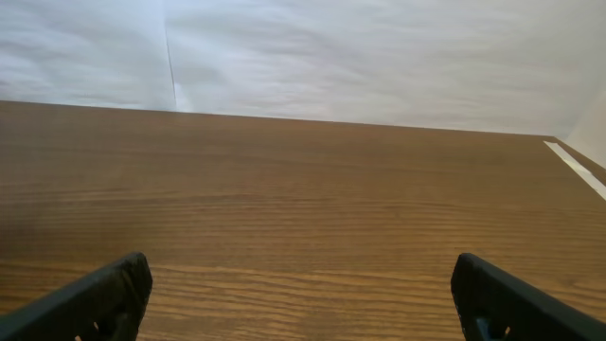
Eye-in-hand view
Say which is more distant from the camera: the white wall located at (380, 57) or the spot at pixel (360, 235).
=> The white wall located at (380, 57) is further.
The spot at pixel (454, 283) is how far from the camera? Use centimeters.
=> It's about 9.7 cm away.
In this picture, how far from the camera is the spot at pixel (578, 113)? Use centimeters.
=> About 63.7 cm from the camera.
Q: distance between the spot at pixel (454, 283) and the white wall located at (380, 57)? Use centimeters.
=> About 54.4 cm, straight-line.
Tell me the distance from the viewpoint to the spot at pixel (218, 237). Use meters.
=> Maybe 0.348 m.
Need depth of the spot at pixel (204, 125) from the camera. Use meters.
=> 0.583 m, roughly.
